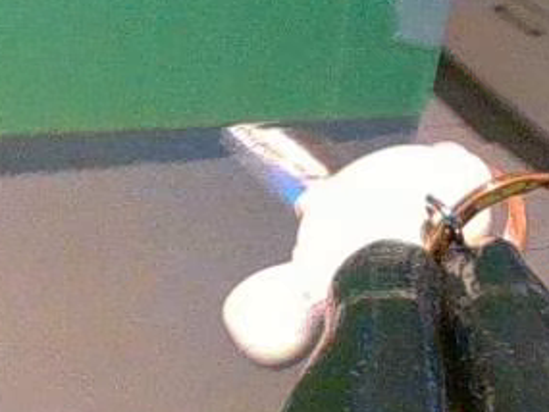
The scene depth at the surface at [330, 74] is 51.5 cm.
The scene depth at the surface at [170, 10] is 45.9 cm.
The depth of the surface at [118, 25] is 45.7 cm.
